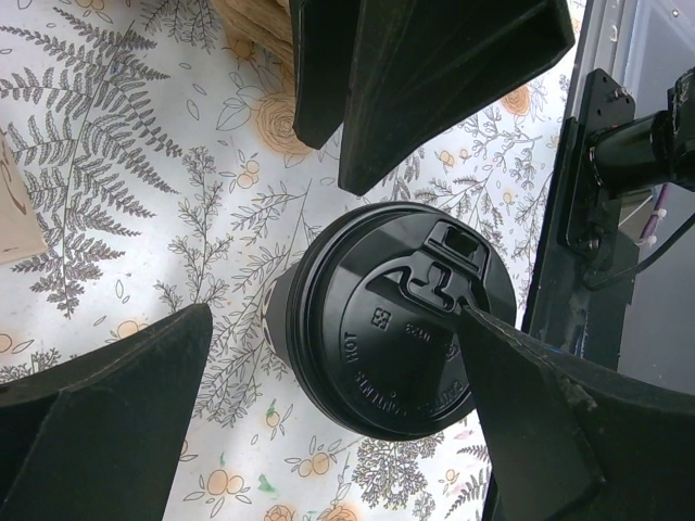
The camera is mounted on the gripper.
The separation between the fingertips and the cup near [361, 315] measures 11 millimeters.
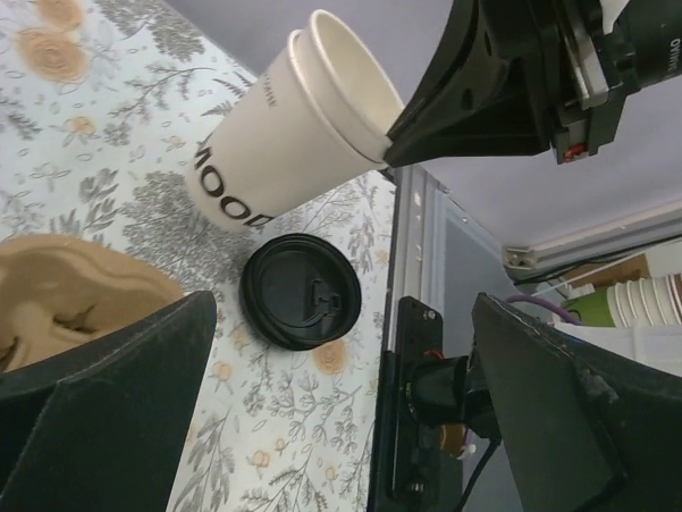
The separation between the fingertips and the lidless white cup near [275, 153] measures 120 millimeters.
